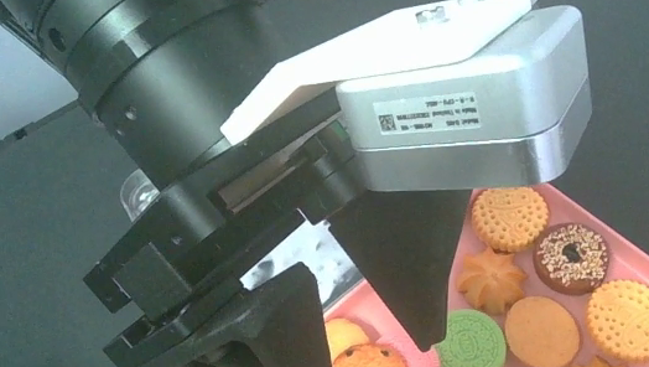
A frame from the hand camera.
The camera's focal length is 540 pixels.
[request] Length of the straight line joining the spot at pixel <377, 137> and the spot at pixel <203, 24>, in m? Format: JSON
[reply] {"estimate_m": 0.060}
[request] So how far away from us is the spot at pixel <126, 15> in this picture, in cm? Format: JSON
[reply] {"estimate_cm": 13.6}
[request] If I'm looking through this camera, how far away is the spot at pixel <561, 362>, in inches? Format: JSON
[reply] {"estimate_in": 10.7}
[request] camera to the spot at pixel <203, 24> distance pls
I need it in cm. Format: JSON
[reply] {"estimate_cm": 13.6}
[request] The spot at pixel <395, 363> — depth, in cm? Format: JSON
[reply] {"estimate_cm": 28.1}
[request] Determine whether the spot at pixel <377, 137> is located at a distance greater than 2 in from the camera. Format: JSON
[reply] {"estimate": true}
